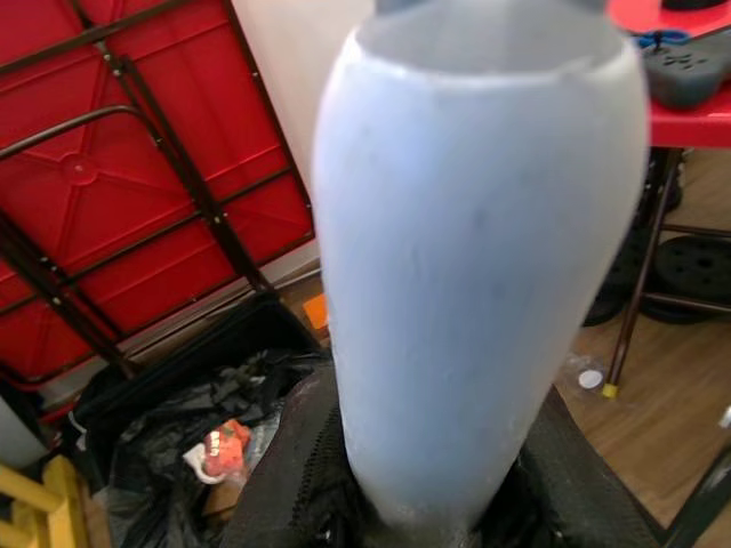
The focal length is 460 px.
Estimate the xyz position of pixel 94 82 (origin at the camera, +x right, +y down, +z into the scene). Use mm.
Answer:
(-511, -351, 859)

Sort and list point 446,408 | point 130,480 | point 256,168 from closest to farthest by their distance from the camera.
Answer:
1. point 446,408
2. point 130,480
3. point 256,168

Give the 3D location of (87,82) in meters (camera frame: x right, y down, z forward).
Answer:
(-0.521, -0.349, 0.854)

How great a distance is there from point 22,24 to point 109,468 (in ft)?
2.610

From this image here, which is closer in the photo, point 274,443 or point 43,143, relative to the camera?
point 274,443

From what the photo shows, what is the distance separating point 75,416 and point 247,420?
32.0 cm

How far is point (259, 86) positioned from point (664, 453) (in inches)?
43.16

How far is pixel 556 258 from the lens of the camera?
0.166ft

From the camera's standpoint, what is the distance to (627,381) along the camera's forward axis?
986 mm

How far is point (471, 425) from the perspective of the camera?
63mm

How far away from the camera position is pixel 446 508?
65mm

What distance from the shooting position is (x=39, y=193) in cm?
90.3

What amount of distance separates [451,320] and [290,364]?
89.2 centimetres

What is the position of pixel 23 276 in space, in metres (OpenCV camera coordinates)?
(-0.690, 0.013, 0.923)

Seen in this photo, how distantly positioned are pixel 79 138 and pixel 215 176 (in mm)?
270

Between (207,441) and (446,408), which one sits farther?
(207,441)

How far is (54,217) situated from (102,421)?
1.391 feet

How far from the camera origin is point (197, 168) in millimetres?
973

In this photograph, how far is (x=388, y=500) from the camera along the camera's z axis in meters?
0.065

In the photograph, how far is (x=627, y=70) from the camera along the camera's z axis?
0.049 meters

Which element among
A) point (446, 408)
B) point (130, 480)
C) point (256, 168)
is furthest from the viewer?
point (256, 168)

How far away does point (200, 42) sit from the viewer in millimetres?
904

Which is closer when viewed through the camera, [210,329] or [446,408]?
[446,408]
